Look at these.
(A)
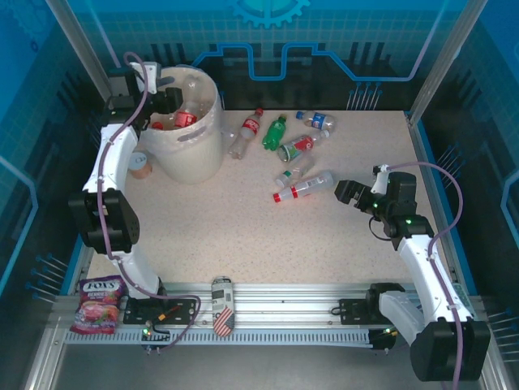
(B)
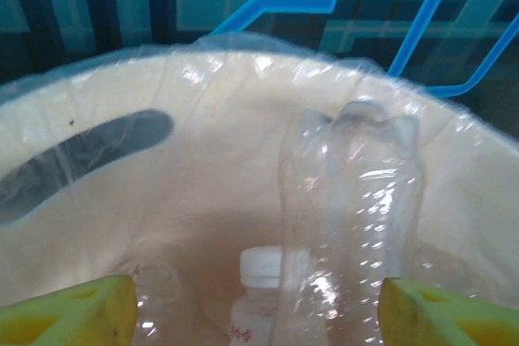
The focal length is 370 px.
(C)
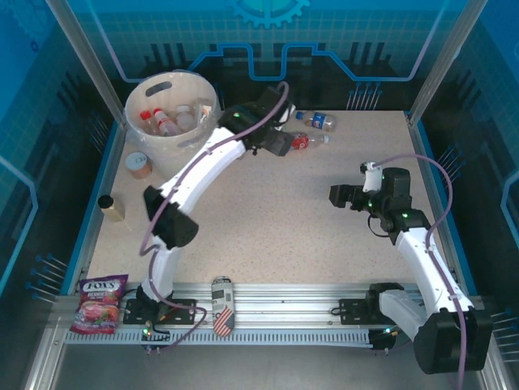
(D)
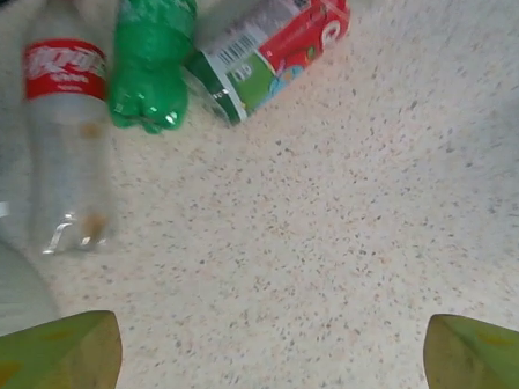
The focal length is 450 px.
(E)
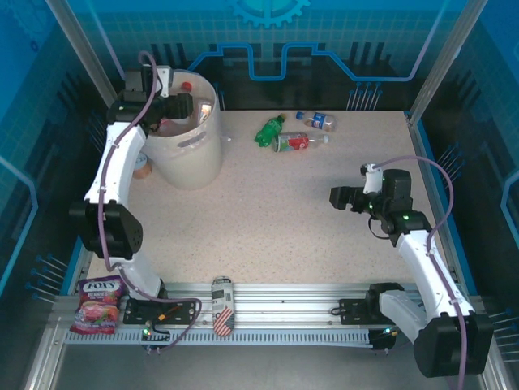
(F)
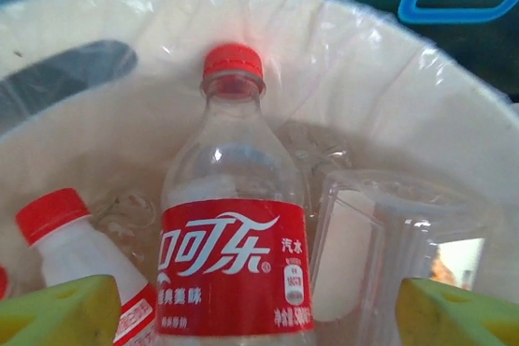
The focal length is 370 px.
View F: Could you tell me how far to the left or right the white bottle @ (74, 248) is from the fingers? left: 85 millimeters
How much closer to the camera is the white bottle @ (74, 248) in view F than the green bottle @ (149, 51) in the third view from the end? 158 millimeters
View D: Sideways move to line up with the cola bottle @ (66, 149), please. left: 158 millimeters
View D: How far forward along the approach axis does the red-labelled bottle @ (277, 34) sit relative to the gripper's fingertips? around 248 millimeters
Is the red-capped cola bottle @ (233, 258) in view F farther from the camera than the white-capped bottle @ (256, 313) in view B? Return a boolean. false
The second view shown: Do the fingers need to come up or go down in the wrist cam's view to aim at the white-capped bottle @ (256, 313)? down
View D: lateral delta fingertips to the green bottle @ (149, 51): left: 90 millimeters
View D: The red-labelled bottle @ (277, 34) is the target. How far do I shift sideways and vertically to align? right: 2 millimeters, then up: 17 millimeters
